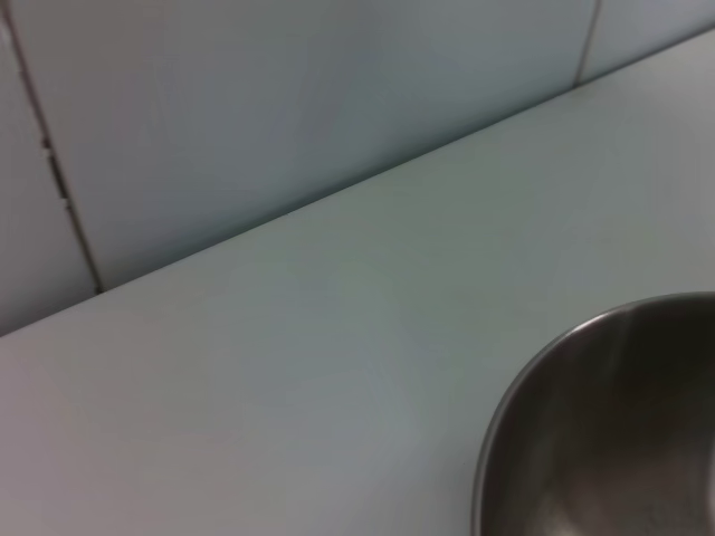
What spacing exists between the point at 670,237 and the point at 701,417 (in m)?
0.157

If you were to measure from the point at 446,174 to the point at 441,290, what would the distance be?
109 mm

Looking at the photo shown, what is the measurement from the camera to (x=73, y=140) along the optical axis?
33.9 cm

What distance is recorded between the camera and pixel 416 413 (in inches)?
13.31

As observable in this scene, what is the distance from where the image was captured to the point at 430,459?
32.0 centimetres

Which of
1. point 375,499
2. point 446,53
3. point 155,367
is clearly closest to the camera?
point 375,499

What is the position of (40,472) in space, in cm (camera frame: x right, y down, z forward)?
(-14.4, 9.4, 32.0)

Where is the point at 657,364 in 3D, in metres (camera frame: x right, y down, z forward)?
(0.130, 0.040, 0.291)

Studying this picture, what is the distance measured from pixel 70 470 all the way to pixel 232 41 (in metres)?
0.226

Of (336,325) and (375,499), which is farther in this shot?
(336,325)

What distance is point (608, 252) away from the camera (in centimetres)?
41.4

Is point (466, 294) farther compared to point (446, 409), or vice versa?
point (466, 294)

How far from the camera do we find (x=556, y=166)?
1.556 feet

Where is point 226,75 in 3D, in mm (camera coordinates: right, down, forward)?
(-66, -104, 365)

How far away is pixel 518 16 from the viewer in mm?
466

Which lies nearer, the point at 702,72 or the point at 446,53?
the point at 446,53

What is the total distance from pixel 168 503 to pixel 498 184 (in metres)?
0.289

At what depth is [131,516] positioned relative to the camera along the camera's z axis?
304 mm

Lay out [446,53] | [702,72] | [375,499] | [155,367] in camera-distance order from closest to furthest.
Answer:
[375,499], [155,367], [446,53], [702,72]

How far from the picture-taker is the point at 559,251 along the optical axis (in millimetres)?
416

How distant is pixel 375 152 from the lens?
46.9cm

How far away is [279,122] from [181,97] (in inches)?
2.61

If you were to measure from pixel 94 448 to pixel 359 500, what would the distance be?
130mm
